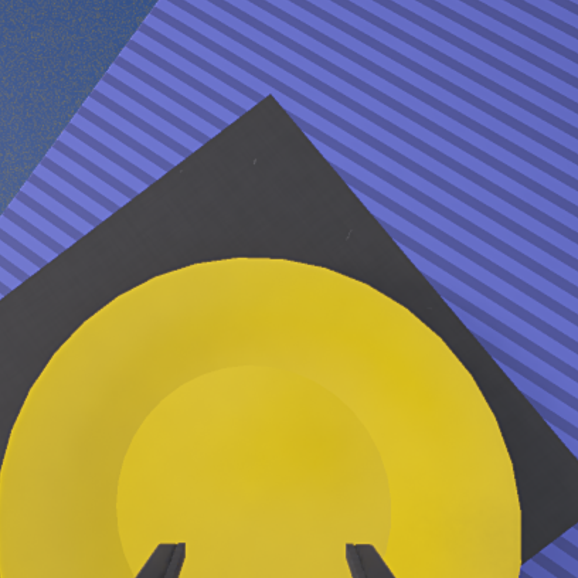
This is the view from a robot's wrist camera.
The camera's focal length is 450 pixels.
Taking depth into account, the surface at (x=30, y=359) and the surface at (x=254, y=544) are 5.2 inches apart.
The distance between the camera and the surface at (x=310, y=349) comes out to 7.5 inches.
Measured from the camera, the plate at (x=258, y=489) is 7.3 inches away.
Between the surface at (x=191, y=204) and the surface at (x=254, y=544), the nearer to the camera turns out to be the surface at (x=254, y=544).
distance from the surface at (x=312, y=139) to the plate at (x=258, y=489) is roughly 6.4 inches
